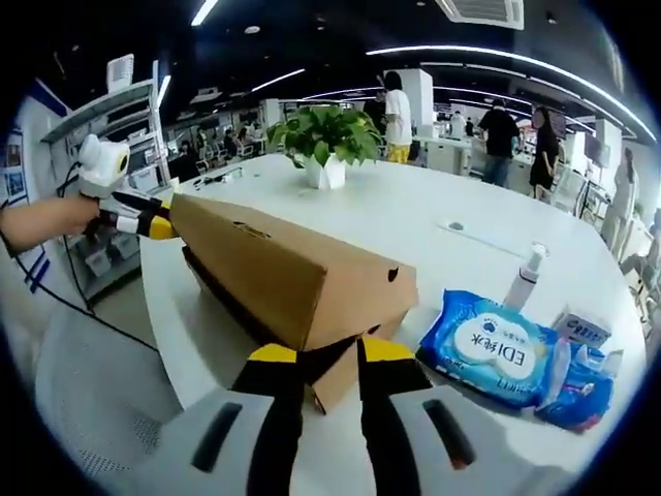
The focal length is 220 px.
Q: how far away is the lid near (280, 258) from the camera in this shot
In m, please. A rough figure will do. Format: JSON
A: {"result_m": 0.10}
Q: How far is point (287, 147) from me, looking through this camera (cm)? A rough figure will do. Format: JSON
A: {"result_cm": 64}
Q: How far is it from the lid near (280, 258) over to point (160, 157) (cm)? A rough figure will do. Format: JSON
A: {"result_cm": 223}
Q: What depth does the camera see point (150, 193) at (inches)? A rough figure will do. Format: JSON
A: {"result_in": 57}
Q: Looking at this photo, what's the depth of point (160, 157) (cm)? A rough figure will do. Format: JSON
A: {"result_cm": 146}
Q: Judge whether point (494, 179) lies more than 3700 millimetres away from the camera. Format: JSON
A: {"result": false}
